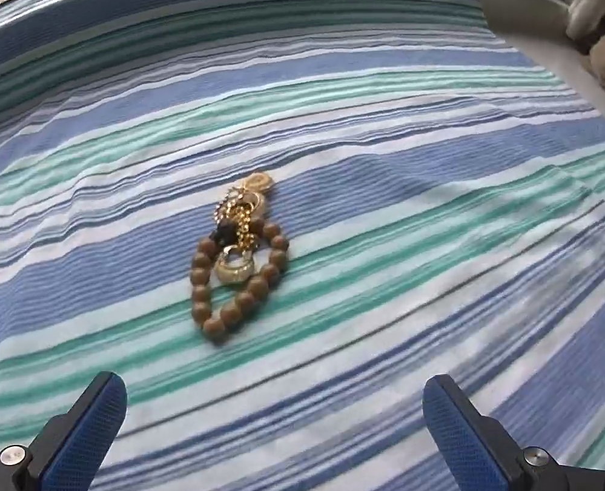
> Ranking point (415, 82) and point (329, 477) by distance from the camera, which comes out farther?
point (415, 82)
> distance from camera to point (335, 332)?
22.6 cm
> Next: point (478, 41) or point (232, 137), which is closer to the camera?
point (232, 137)
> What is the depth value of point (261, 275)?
24.2 cm
